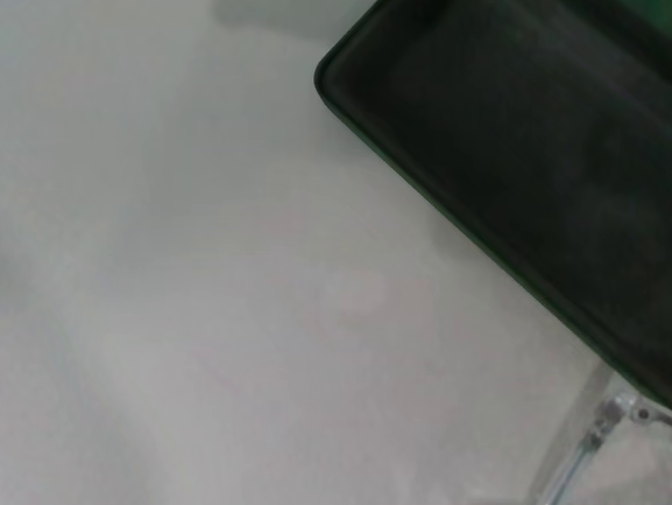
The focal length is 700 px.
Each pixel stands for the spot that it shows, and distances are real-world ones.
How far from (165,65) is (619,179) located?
15.6 cm

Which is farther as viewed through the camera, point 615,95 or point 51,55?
point 51,55

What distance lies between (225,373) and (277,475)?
0.036 meters

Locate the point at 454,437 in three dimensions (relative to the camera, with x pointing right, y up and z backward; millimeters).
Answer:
(35, -54, -206)

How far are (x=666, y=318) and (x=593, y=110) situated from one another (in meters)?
0.064

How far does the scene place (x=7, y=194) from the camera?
0.256 m

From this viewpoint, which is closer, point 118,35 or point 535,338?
point 535,338

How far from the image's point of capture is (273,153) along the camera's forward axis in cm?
23.6

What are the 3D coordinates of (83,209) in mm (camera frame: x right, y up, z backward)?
(-88, 15, -248)

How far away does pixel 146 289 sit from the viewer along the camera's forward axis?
0.237 metres

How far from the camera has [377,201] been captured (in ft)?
0.738

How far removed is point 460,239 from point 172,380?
0.103m

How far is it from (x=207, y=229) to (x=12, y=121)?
0.290ft

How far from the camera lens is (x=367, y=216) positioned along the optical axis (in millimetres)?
225

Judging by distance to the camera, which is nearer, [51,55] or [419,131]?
[419,131]

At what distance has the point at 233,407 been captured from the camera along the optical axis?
8.79 inches

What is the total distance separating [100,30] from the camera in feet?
0.854

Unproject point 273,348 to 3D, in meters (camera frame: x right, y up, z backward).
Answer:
(-0.020, -0.030, -0.224)

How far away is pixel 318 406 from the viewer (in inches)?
8.55

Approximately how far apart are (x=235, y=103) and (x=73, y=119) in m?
0.061

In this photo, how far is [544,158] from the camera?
21.1 cm
